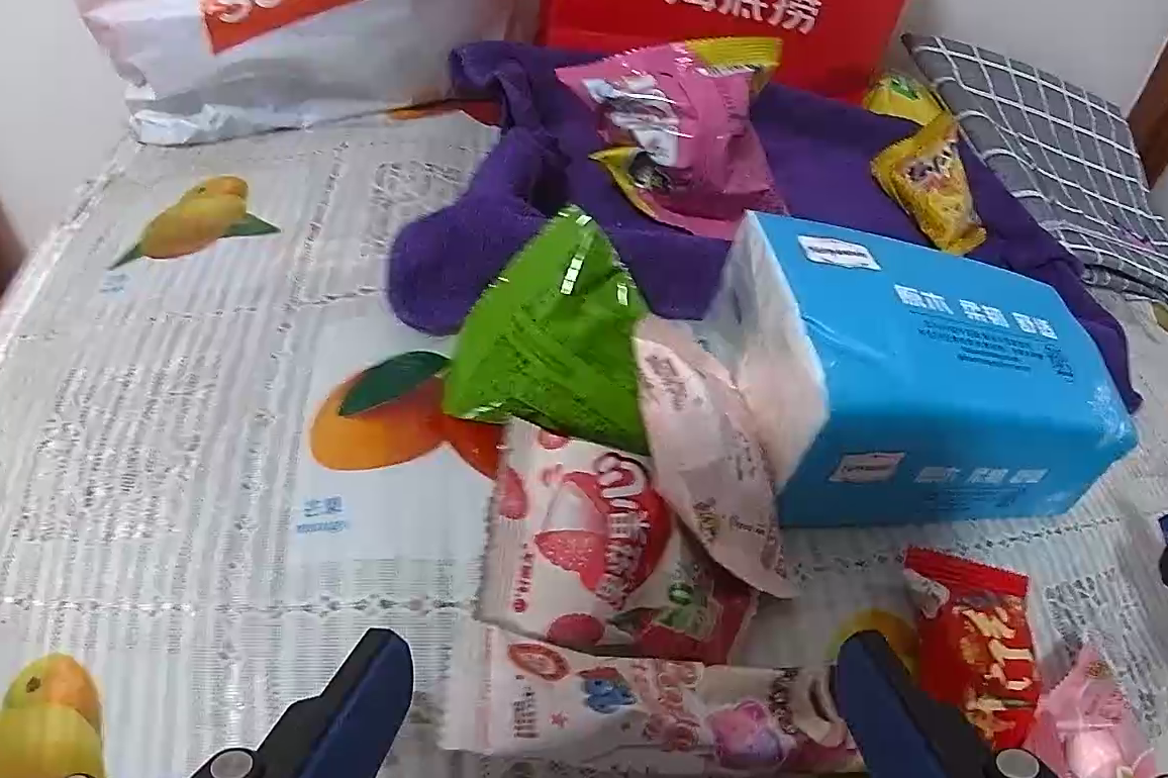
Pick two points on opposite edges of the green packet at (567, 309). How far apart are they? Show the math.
Actual size ≈ 6.1 cm
Edge pixels: (543, 427), (587, 216)
Size in pixels = sqrt((587 - 543)^2 + (427 - 216)^2) = 216 px
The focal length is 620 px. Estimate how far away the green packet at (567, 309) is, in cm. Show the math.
Distance = focal length * actual size / size in pixels = 620 * 6.1 / 216 = 17.5 cm
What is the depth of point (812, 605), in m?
0.177
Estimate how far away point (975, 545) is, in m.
0.201
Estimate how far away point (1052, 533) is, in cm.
21.3
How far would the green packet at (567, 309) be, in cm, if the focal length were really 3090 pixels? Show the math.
Distance = focal length * actual size / size in pixels = 3090 * 6.1 / 216 = 87.3 cm
